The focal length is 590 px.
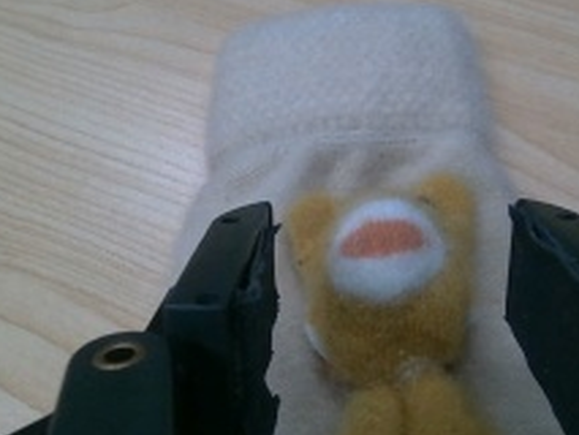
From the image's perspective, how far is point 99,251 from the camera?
0.530 feet

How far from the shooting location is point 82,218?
16.7 cm

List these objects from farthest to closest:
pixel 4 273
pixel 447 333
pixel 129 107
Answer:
pixel 129 107 > pixel 4 273 > pixel 447 333

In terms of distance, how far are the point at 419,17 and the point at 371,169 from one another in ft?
0.167

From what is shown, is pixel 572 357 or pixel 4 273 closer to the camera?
pixel 572 357

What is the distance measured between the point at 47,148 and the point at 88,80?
2.8cm

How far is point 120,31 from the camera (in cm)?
20.5

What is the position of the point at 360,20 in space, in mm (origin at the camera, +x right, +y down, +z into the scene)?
(20, -54, 159)

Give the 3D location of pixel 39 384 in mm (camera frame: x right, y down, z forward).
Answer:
(-58, 39, 145)

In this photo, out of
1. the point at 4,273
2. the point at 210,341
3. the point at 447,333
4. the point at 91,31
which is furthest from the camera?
the point at 91,31

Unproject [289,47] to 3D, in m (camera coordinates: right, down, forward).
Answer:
(0.000, -0.046, 0.159)

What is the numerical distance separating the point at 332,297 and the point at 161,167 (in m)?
0.078

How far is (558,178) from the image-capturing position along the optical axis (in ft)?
0.489

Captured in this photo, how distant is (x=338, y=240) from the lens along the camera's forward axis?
0.391 ft

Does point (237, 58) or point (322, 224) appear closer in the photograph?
point (322, 224)

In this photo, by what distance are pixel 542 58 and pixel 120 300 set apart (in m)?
0.137

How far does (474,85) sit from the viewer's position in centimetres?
15.4

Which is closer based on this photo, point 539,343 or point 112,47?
point 539,343

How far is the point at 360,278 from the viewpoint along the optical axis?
11.5 cm

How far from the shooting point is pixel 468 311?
119 millimetres

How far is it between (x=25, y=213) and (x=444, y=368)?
0.122m

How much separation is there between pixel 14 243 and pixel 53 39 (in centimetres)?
8.0

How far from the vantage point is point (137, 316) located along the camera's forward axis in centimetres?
15.0
